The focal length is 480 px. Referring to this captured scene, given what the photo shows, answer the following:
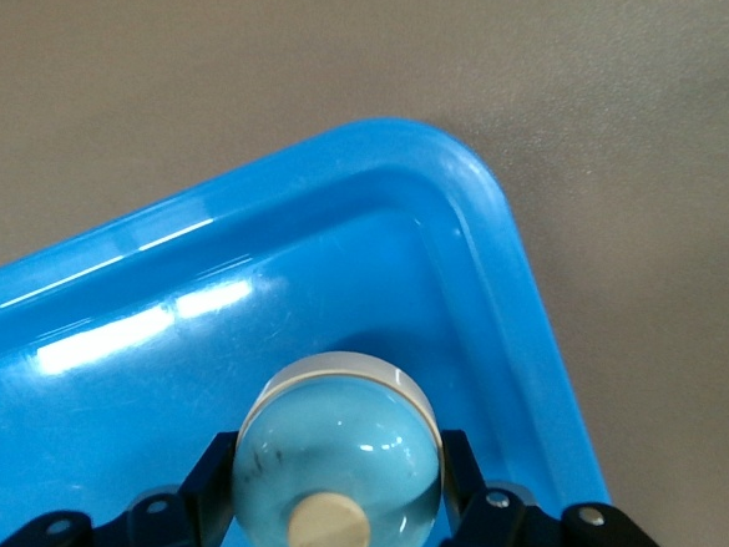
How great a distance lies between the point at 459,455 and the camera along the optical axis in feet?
0.441

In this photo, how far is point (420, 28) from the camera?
0.159 meters

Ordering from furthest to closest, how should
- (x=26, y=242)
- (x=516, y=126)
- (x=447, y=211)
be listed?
1. (x=26, y=242)
2. (x=516, y=126)
3. (x=447, y=211)

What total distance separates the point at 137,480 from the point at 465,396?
0.129m

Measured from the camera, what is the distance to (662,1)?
0.489 ft

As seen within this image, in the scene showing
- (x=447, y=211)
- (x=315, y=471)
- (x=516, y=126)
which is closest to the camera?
(x=315, y=471)

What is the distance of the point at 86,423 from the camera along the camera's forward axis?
0.185 m

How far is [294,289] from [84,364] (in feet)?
0.287

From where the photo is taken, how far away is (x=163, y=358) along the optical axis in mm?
178

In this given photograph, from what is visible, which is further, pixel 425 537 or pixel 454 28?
pixel 454 28

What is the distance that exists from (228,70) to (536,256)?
4.87 inches

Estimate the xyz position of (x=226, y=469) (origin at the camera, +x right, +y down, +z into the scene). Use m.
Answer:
(-0.039, 0.056, 0.137)

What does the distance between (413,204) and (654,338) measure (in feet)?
0.308

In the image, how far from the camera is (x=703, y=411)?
16.0cm

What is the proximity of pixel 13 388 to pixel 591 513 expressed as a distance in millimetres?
204

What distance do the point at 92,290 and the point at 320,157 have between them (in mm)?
86

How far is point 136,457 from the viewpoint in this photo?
0.184 metres

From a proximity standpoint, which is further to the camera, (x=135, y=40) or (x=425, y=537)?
(x=135, y=40)

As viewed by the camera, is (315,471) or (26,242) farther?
(26,242)

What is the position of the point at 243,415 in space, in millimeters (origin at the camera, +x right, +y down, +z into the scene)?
(-44, 52, 177)

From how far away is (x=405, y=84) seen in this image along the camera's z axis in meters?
0.161

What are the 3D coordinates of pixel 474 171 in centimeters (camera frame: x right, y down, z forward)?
(3.0, -2.8, 13.1)

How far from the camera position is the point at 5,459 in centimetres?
19.2
